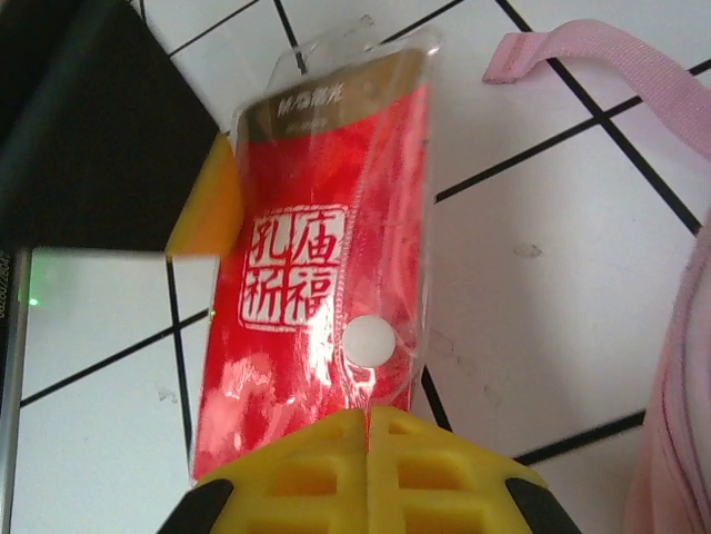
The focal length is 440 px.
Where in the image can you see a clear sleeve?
[316, 277]

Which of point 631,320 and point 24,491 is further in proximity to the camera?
point 24,491

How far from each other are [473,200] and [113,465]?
0.188 m

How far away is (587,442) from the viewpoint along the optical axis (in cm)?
12.9

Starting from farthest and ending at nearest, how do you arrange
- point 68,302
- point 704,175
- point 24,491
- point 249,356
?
point 68,302
point 24,491
point 704,175
point 249,356

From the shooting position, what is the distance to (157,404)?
19.1 cm

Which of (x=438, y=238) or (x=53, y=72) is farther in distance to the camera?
(x=438, y=238)

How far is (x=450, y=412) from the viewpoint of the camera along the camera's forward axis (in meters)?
0.147

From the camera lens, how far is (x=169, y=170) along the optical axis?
100mm

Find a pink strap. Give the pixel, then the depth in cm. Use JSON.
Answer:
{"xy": [609, 42], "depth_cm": 17.7}

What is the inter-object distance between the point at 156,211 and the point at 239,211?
0.033 meters

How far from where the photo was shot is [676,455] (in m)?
0.119

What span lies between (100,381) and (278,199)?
0.144 metres

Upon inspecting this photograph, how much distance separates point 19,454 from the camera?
20.8cm

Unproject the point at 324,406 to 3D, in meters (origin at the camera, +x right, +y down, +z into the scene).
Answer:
(-0.008, 0.034, 0.109)

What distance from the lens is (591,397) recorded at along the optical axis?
133 millimetres

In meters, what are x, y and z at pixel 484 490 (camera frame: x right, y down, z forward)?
(0.018, 0.030, 0.060)

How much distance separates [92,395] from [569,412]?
20.4 cm

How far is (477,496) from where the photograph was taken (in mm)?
59
